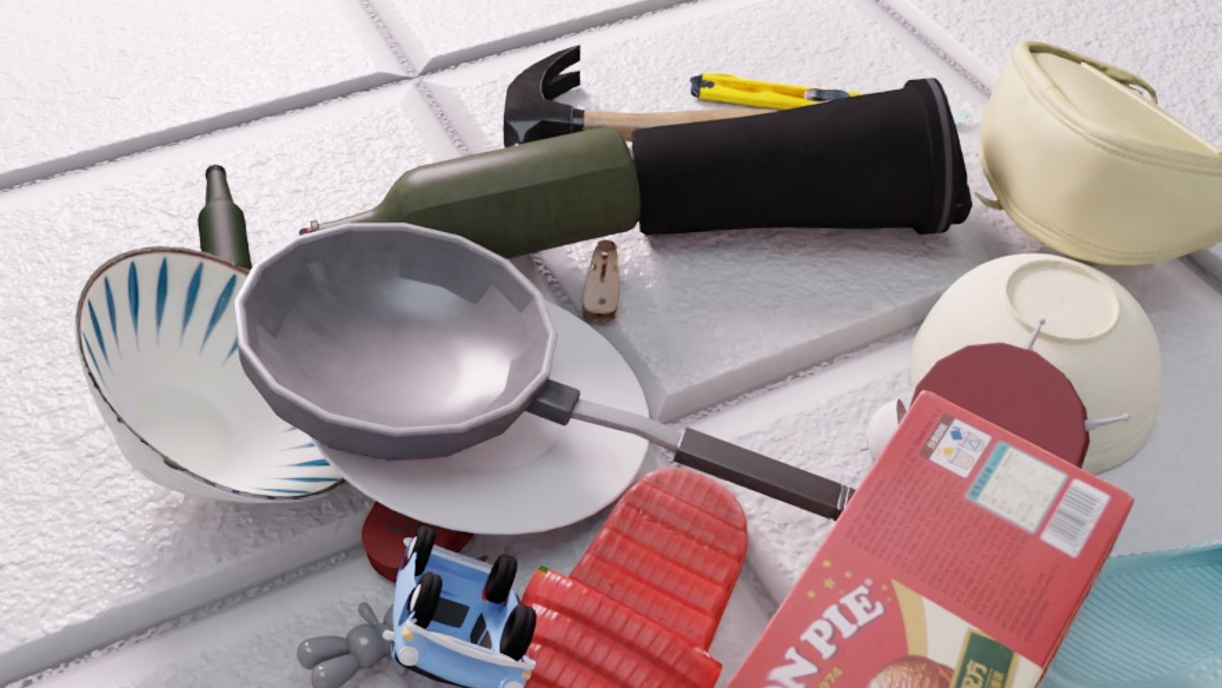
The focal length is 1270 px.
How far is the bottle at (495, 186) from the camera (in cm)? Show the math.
Edge pixels: (310, 229), (632, 163)
Real size across the view ≈ 21.2 cm
Apparent size = √((632 − 310)² + (229 − 163)²) = 329 px
Depth = focal length × real size / apparent size = 1270 × 21.2 / 329 = 81.8 cm
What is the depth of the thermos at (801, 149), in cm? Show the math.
Edge pixels: (639, 211), (963, 153)
Real size across the view ≈ 22.4 cm
Apparent size = √((963 − 639)² + (211 − 153)²) = 329 px
Depth = focal length × real size / apparent size = 1270 × 22.4 / 329 = 86.5 cm
